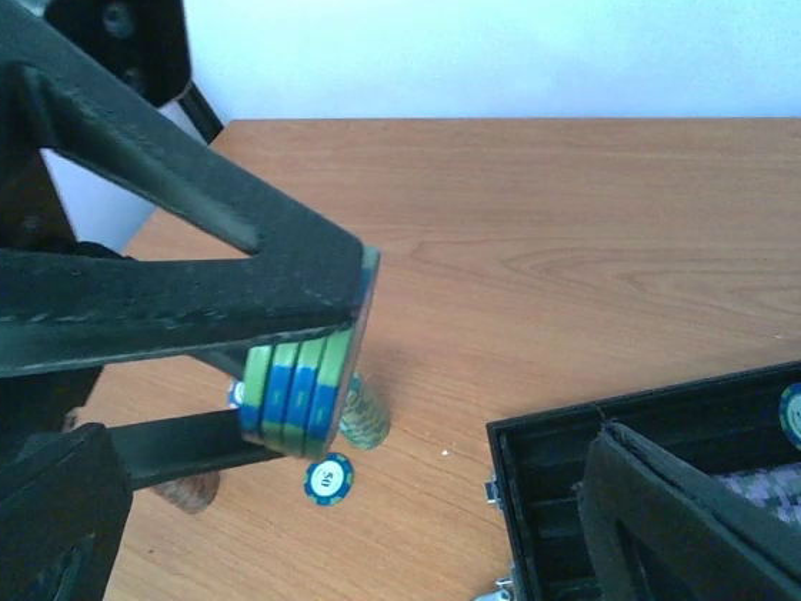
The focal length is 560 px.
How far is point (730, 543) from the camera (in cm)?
5.7
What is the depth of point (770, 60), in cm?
46.3
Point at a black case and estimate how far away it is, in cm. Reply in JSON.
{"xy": [717, 423], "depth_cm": 34.2}
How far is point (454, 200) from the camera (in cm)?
57.0
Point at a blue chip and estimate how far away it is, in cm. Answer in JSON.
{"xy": [330, 478], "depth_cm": 42.4}
